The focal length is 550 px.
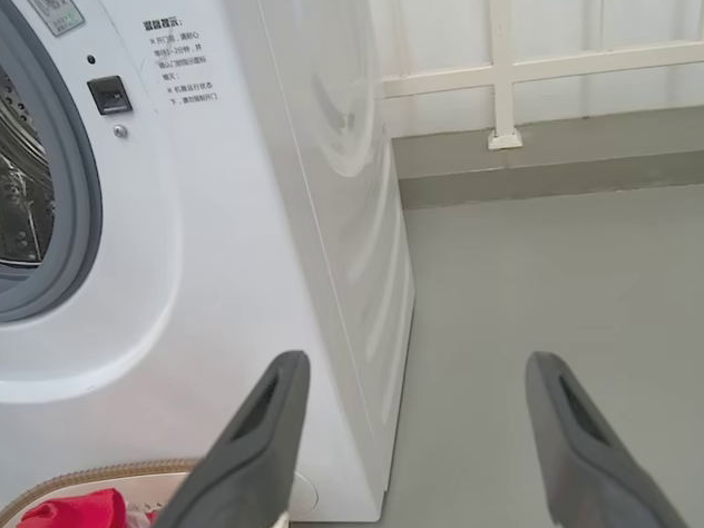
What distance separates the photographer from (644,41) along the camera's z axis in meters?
1.115

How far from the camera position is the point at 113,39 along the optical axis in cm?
34.5

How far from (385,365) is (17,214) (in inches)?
19.27

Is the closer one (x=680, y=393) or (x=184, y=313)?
(x=184, y=313)

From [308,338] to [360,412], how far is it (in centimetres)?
13.4

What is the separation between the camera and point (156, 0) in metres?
0.311

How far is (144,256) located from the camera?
435 millimetres

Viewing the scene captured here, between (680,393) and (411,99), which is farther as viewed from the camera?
(411,99)

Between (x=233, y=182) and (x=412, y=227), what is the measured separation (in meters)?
0.794

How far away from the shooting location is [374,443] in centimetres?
56.3

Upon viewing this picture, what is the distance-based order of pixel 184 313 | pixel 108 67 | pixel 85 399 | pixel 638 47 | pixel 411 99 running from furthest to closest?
pixel 411 99 → pixel 638 47 → pixel 85 399 → pixel 184 313 → pixel 108 67

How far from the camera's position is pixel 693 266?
82.9cm

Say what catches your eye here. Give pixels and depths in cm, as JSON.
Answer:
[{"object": "white railing", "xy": [688, 47], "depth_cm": 105.4}]

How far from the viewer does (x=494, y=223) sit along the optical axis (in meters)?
1.074

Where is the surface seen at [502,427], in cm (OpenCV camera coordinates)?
(18.5, 20.0, 64.9)

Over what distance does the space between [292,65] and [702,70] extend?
1179mm

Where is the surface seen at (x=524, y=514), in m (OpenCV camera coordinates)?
(0.179, 0.261, 0.546)

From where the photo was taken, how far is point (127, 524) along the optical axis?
0.544 meters
